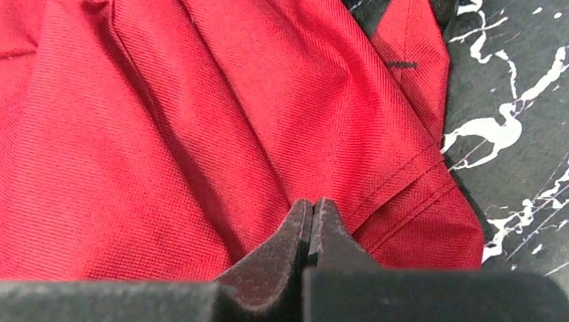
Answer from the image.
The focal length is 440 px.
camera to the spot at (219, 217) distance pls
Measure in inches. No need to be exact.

~8 inches.

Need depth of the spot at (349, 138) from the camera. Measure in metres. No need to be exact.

~0.19 metres.

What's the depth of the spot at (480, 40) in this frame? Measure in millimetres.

~184 millimetres.

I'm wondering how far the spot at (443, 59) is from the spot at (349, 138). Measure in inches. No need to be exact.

~2 inches.

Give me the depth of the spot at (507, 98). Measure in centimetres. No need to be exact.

~18 centimetres.

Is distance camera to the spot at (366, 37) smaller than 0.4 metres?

Yes.

